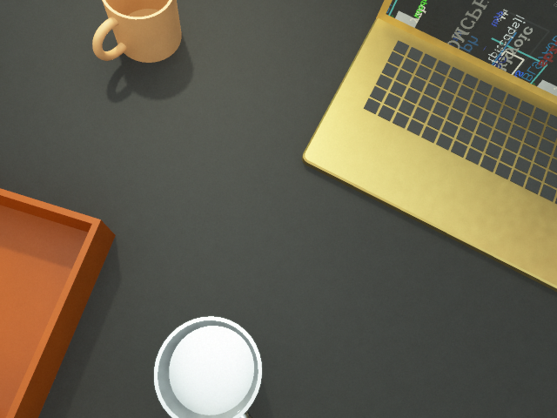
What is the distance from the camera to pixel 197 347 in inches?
18.29

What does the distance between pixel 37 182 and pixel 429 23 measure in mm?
493

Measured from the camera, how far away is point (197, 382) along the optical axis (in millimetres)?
455

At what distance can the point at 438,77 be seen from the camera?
579 millimetres

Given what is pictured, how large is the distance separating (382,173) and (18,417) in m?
0.42

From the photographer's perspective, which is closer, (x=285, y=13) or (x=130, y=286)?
(x=130, y=286)

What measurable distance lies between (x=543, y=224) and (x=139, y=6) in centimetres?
54.2

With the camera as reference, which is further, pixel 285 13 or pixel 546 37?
pixel 285 13

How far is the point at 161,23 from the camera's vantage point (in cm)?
50.8

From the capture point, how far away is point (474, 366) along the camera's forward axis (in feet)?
1.61

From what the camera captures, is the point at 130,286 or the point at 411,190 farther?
the point at 411,190

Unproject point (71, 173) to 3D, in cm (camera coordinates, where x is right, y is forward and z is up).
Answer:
(-22.5, 51.0, 3.8)

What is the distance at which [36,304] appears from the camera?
463 millimetres

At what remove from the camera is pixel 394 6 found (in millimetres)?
580

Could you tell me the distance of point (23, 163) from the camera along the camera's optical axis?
1.669ft

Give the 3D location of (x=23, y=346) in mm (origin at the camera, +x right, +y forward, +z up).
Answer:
(-246, 451, -132)

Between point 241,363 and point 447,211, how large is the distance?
27.9 centimetres
